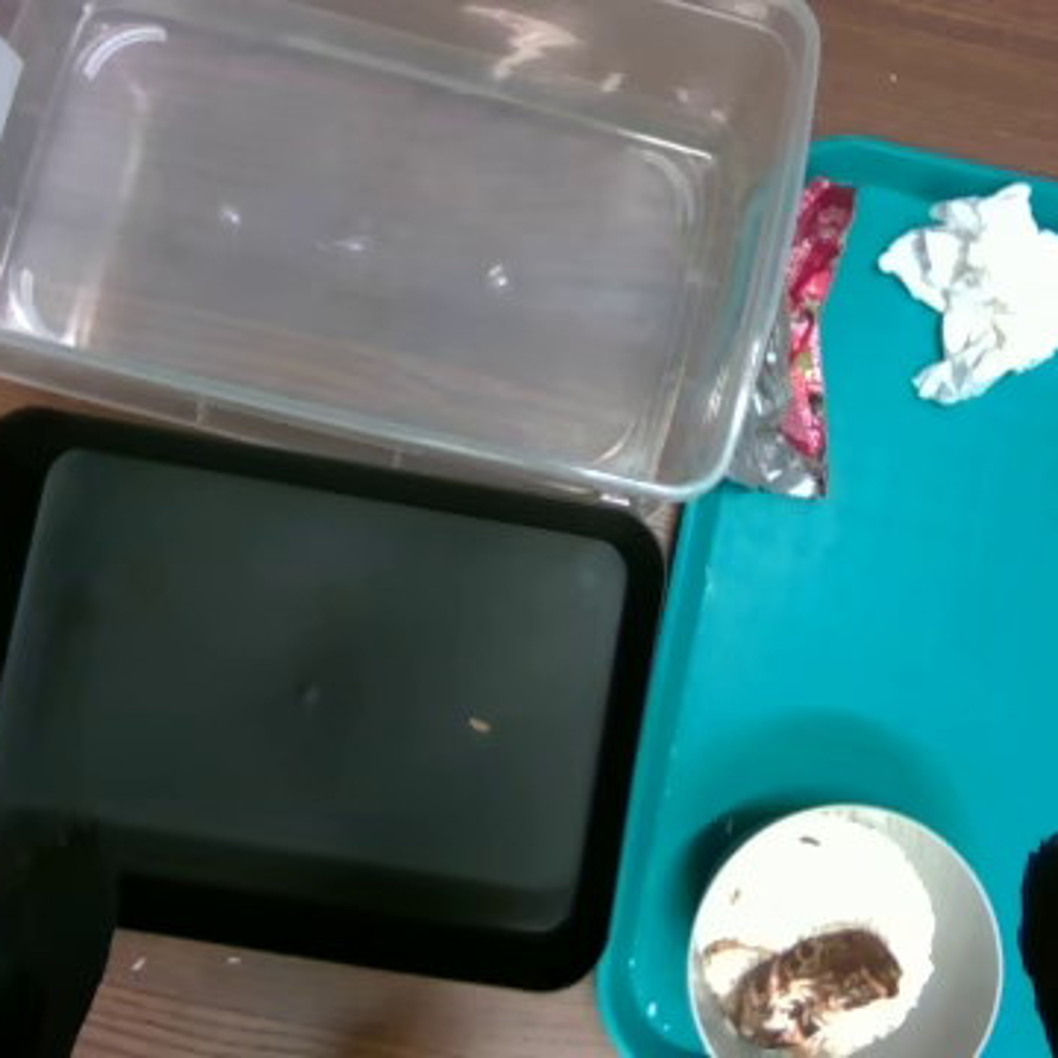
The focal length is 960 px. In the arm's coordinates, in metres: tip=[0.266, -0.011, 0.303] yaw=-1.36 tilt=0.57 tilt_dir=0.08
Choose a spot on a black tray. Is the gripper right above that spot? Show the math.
Black tray: at (286, 662)
Spot straight below the gripper: (508, 689)
Offset right in the image ≈ -0.092 m
Offset up in the image ≈ 0.010 m
Image right, in the arm's axes = (cos(yaw), sin(yaw)) = (cos(-1.36), sin(-1.36)) = (0.209, -0.978)
Image up, in the arm's axes = (-sin(yaw), cos(yaw)) = (0.978, 0.209)
Move = offset right * image right + offset up * image up = -0.092 * (0.209, -0.978) + 0.010 * (0.978, 0.209) = (-0.009, 0.092) m
New position = tip + move = (0.266, -0.011) + (-0.009, 0.092) = (0.257, 0.081) m
Length of the move = sqrt((-0.009)^2 + 0.092^2) = 0.092 m
Lined up (within 0.02 m)? 0.092 >= 0.02, so no
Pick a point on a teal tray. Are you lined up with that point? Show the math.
Teal tray: at (971, 636)
Spot straight below the gripper: (508, 689)
Offset right in the image ≈ 0.203 m
Offset up in the image ≈ 0.024 m
Image right, in the arm's axes = (cos(yaw), sin(yaw)) = (cos(-1.36), sin(-1.36)) = (0.209, -0.978)
Image up, in the arm's axes = (-sin(yaw), cos(yaw)) = (0.978, 0.209)
Move = offset right * image right + offset up * image up = 0.203 * (0.209, -0.978) + 0.024 * (0.978, 0.209) = (0.066, -0.194) m
New position = tip + move = (0.266, -0.011) + (0.066, -0.194) = (0.332, -0.205) m
Length of the move = sqrt(0.066^2 + (-0.194)^2) = 0.205 m
Lined up (within 0.02 m)? 0.205 >= 0.02, so no
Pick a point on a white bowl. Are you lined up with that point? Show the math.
White bowl: at (971, 985)
Spot straight below the gripper: (508, 689)
Offset right in the image ≈ 0.183 m
Offset up in the image ≈ -0.113 m
Image right, in the arm's axes = (cos(yaw), sin(yaw)) = (cos(-1.36), sin(-1.36)) = (0.209, -0.978)
Image up, in the arm's axes = (-sin(yaw), cos(yaw)) = (0.978, 0.209)
Move = offset right * image right + offset up * image up = 0.183 * (0.209, -0.978) + (-0.113) * (0.978, 0.209) = (-0.072, -0.203) m
New position = tip + move = (0.266, -0.011) + (-0.072, -0.203) = (0.194, -0.214) m
Length of the move = sqrt((-0.072)^2 + (-0.203)^2) = 0.215 m
Lined up (within 0.02 m)? 0.215 >= 0.02, so no
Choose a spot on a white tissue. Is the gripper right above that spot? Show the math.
White tissue: at (991, 268)
Spot straight below the gripper: (508, 689)
Offset right in the image ≈ 0.200 m
Offset up in the image ≈ 0.179 m
Image right, in the arm's axes = (cos(yaw), sin(yaw)) = (cos(-1.36), sin(-1.36)) = (0.209, -0.978)
Image up, in the arm's axes = (-sin(yaw), cos(yaw)) = (0.978, 0.209)
Move = offset right * image right + offset up * image up = 0.200 * (0.209, -0.978) + 0.179 * (0.978, 0.209) = (0.217, -0.158) m
New position = tip + move = (0.266, -0.011) + (0.217, -0.158) = (0.483, -0.169) m
Length of the move = sqrt(0.217^2 + (-0.158)^2) = 0.268 m
Lined up (within 0.02 m)? 0.268 >= 0.02, so no
